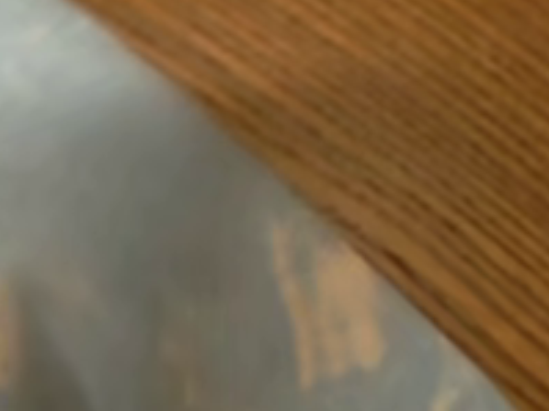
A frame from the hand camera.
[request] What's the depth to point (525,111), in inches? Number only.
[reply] 5.8
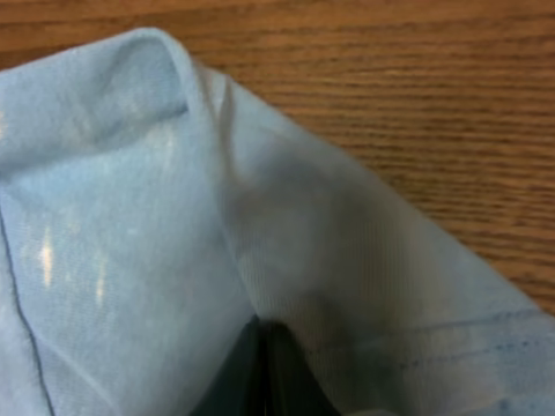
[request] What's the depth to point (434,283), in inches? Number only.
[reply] 3.8
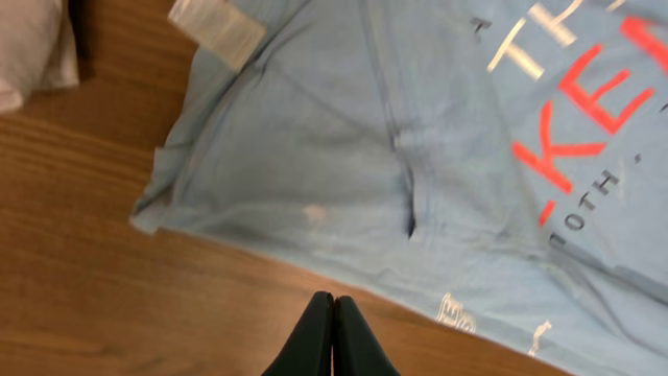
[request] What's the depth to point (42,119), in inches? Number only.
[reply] 7.8
